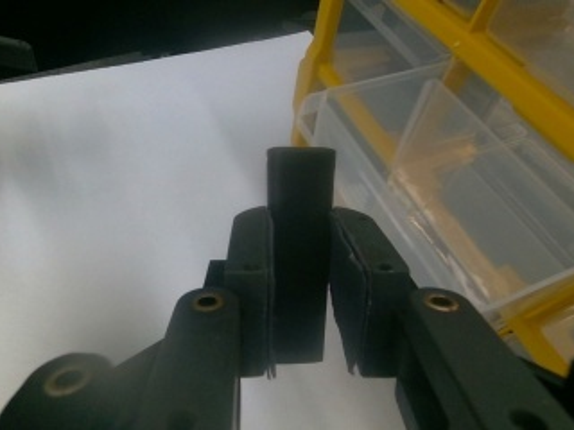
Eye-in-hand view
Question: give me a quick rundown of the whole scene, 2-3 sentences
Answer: A black gripper is holding a dark, upright block-like piece between its two fingers, over a plain white surface. To the right is a yellow-framed storage unit with clear plastic drawers, one of them pulled out with some tan items inside. The background at the top left is dark.

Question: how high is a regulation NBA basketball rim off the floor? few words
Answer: 10 feet (about 3.05 m)

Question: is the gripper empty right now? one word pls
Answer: No

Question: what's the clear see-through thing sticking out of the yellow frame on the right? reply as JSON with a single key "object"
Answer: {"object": "plastic drawer"}

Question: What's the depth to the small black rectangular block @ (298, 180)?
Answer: It's roughly 4.0 inches from the lens.

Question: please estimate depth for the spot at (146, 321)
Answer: That's 12.2 inches.

